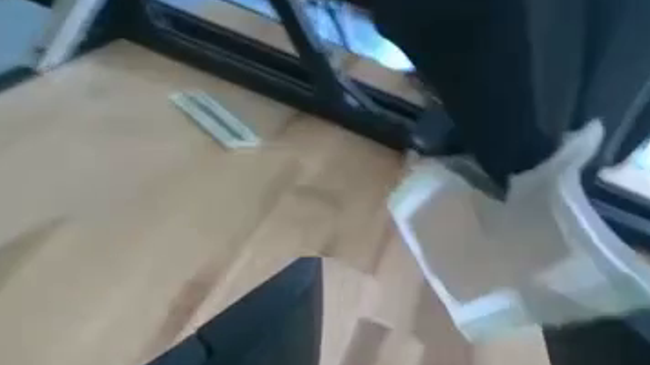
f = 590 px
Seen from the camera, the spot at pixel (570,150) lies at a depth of 3.3 in.
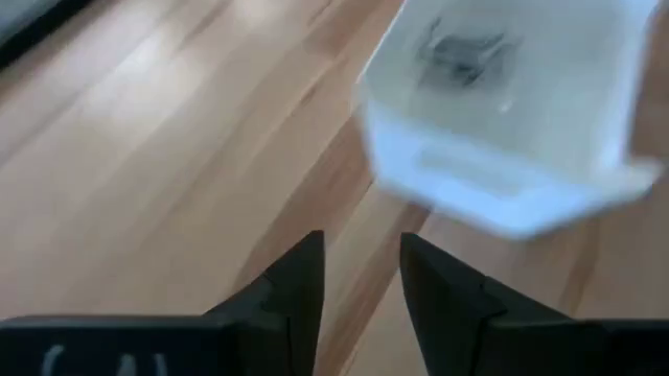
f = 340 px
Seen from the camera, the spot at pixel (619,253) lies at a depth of 8.1 in.
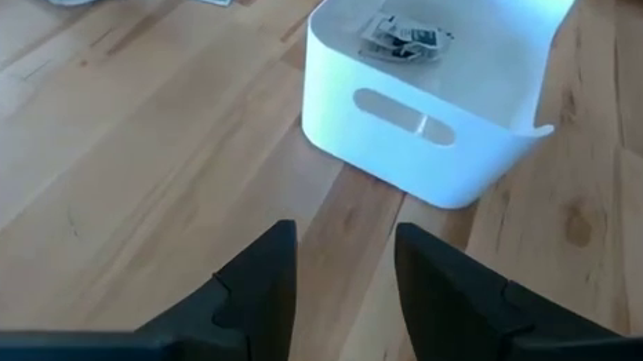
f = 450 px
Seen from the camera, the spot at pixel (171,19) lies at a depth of 13.5 in.
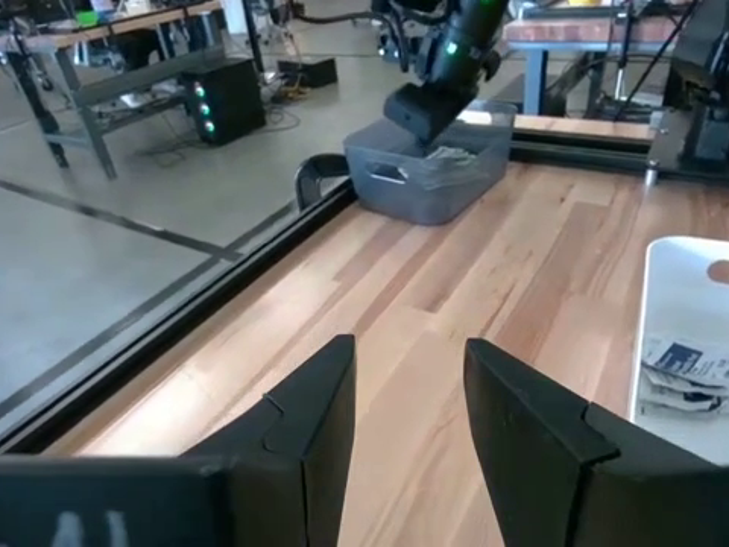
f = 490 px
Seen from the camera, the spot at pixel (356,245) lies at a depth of 20.8 in.
